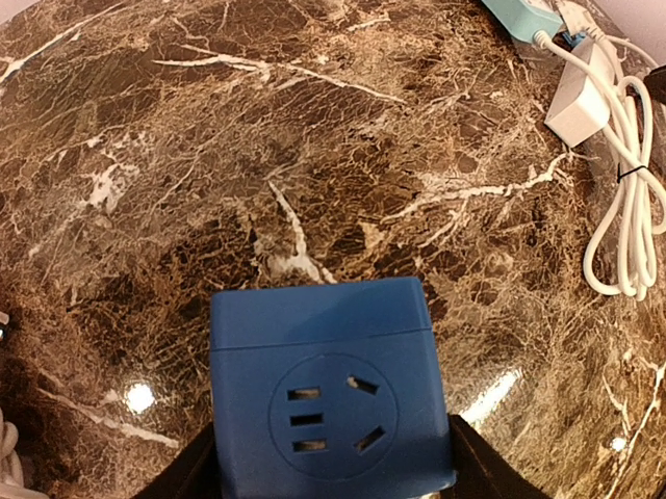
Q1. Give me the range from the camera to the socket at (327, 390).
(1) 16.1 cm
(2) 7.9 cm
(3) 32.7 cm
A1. 2

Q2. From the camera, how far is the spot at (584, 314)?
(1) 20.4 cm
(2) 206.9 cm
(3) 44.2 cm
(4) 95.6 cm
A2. 1

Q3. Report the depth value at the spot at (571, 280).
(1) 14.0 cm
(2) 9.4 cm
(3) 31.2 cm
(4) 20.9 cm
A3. 4

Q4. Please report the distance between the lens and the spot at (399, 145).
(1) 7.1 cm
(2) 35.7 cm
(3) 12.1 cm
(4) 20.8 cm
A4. 4

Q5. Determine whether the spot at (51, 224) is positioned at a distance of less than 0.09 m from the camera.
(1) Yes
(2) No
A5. 2

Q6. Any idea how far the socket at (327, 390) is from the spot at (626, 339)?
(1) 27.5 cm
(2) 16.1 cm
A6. 1

